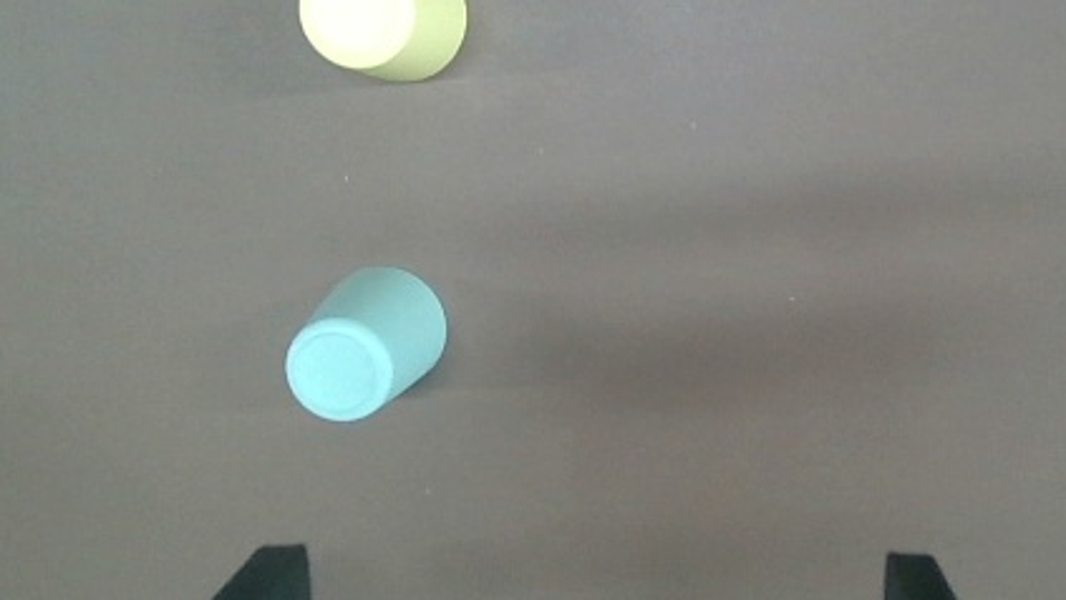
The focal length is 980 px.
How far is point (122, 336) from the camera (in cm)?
59.0
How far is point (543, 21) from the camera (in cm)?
55.4
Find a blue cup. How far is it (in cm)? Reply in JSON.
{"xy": [376, 331], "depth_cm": 51.1}
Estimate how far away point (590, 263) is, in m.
0.579
